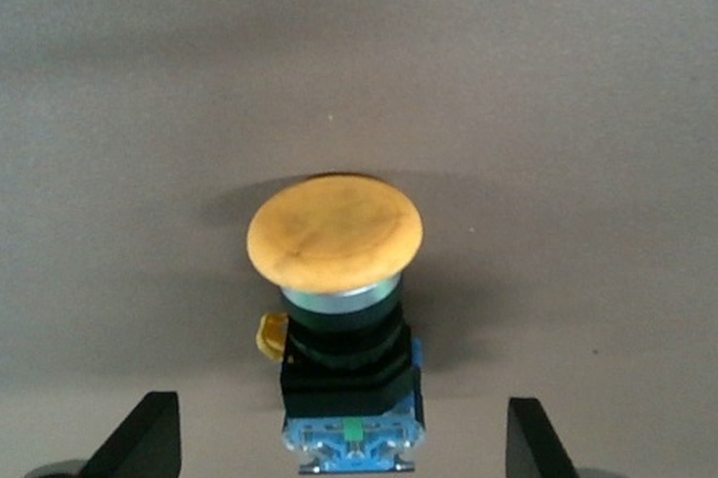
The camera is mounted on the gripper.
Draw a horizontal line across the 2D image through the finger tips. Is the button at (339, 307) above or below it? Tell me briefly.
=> The button at (339, 307) appears above the finger tips in the 2D image.
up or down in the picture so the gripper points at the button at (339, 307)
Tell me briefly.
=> That's a move up.
